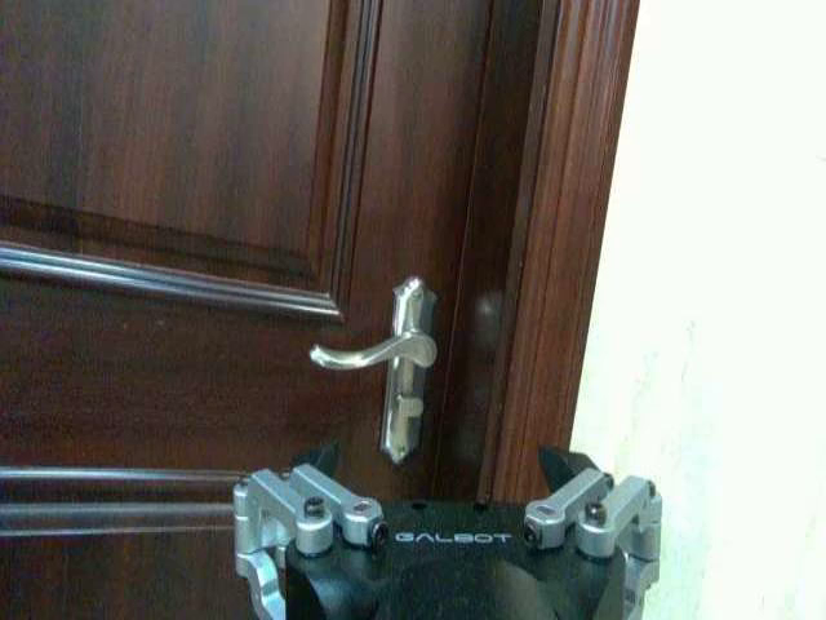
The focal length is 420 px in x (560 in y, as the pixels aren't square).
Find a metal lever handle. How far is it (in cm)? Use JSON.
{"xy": [411, 345], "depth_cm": 38.7}
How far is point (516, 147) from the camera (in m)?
0.367
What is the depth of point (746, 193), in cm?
43.0
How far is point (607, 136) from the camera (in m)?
0.345
